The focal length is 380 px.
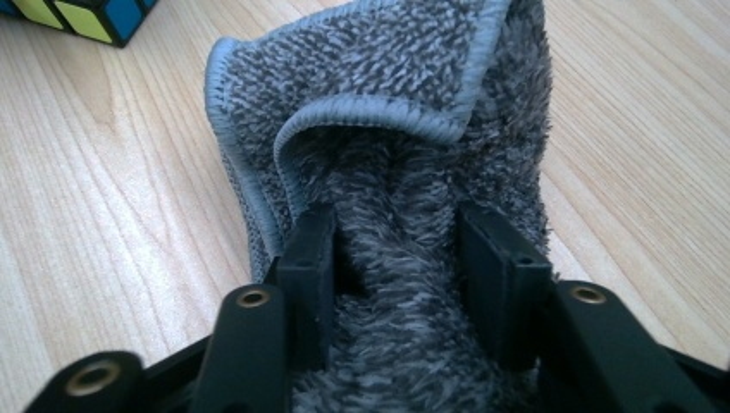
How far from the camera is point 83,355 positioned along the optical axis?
0.341 ft

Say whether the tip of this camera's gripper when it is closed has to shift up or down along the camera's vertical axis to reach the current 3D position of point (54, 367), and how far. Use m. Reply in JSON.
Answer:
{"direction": "down", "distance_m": 0.038}

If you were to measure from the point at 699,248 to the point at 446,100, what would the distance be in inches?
5.10

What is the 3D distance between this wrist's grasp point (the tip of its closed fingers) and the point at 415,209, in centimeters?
2.3

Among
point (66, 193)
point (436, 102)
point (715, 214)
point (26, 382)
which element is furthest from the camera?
point (715, 214)

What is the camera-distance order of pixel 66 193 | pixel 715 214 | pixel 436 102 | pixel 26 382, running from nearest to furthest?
pixel 436 102 < pixel 26 382 < pixel 66 193 < pixel 715 214

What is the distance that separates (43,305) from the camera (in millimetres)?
108

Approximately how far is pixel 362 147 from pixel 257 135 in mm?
25

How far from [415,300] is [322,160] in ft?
0.129

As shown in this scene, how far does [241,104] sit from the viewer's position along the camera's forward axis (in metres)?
0.088

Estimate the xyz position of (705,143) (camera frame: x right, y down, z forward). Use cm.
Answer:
(14.5, -2.7, 15.8)

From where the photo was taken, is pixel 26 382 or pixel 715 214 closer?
pixel 26 382

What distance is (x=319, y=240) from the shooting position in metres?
0.076

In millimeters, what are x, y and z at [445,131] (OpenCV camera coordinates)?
(17, -15, 78)

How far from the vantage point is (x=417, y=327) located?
8.0 cm

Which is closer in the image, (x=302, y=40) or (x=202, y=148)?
(x=302, y=40)

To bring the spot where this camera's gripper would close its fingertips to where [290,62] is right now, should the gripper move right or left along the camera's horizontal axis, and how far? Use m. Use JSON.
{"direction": "left", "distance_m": 0.026}

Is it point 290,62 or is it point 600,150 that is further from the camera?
point 600,150

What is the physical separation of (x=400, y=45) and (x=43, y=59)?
0.142 m

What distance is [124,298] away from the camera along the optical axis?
0.363 feet

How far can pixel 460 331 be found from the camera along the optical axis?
8.1cm

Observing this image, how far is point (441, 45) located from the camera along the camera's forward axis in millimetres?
78

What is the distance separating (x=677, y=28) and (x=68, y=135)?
272 millimetres

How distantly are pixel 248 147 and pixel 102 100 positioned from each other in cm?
8.4

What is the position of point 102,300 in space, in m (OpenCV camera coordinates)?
(-0.077, 0.028, 0.110)

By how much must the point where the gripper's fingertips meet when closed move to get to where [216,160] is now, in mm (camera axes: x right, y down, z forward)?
(-61, -22, 19)

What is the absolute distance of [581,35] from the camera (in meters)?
0.176
